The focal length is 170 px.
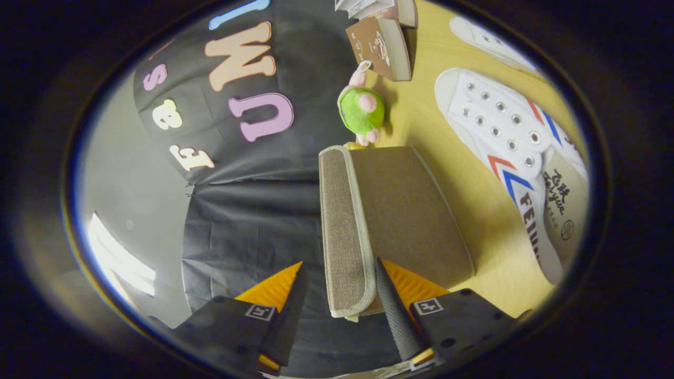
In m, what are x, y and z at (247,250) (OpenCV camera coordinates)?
(-0.569, 0.381, 0.893)

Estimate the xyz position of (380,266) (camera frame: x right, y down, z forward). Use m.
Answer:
(0.032, 0.066, 0.129)

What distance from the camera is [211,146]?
0.832 meters

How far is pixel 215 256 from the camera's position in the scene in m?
0.856

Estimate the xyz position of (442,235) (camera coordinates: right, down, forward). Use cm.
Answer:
(12.4, 5.5, 18.2)

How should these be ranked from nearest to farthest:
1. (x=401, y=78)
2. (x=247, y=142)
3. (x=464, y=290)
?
(x=464, y=290) < (x=401, y=78) < (x=247, y=142)

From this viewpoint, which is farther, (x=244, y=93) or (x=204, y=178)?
(x=204, y=178)

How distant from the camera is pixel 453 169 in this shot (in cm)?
20.6

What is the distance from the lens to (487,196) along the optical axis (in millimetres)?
149

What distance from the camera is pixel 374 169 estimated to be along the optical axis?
0.781 ft

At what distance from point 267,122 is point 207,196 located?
2.964 feet

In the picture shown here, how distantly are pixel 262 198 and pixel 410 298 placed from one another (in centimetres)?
116.0

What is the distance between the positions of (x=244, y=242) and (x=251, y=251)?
0.086 meters

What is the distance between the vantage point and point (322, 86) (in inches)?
24.50

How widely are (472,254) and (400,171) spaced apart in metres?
0.174

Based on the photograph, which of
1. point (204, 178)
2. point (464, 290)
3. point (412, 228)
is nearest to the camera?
point (464, 290)

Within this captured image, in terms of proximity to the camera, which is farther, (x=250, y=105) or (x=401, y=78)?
(x=250, y=105)

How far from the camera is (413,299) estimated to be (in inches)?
3.05

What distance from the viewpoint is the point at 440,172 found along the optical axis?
0.235 metres

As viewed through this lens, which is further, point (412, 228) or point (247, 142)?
point (247, 142)

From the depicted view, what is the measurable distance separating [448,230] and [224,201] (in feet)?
4.418

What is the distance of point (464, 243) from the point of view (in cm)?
18.1
